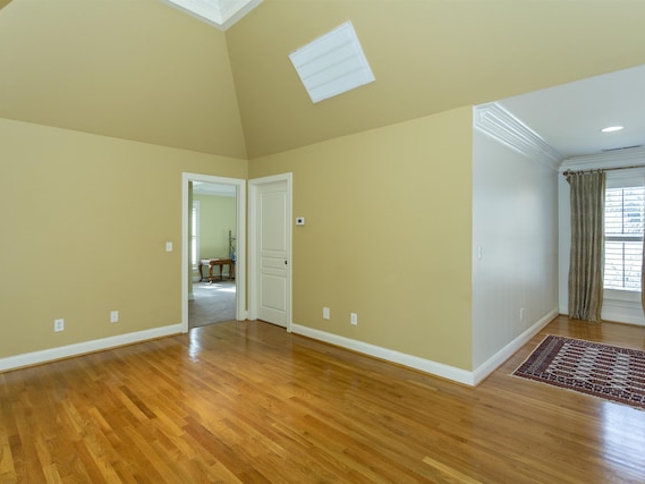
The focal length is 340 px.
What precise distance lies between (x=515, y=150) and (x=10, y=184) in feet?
17.4

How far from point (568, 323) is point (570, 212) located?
1732 mm

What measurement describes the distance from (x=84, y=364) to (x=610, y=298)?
7045 mm

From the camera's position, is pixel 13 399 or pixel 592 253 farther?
pixel 592 253

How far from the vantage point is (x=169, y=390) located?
2.89m

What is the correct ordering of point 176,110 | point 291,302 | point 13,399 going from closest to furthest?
point 13,399, point 176,110, point 291,302

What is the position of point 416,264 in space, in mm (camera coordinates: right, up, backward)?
(914, -221, -3369)

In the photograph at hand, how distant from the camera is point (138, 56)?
322 cm

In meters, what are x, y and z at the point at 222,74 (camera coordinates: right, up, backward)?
(-1.12, 1.87, -3.78)

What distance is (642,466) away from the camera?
2032 mm

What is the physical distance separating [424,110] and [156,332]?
403 cm

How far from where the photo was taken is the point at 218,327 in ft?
15.9

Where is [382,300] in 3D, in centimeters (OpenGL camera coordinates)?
(63, -62, -364)

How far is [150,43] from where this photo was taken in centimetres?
314

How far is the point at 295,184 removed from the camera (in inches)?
180

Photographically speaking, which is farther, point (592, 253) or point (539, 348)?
point (592, 253)

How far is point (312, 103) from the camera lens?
369 centimetres

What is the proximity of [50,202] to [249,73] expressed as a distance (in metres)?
2.50

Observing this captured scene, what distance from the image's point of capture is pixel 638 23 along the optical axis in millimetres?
2068

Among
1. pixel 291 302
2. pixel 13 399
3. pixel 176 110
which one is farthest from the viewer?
pixel 291 302

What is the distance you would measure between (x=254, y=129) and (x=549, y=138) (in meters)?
3.71

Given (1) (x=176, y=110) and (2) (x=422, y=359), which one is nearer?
(2) (x=422, y=359)

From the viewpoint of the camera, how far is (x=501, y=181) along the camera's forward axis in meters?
3.60
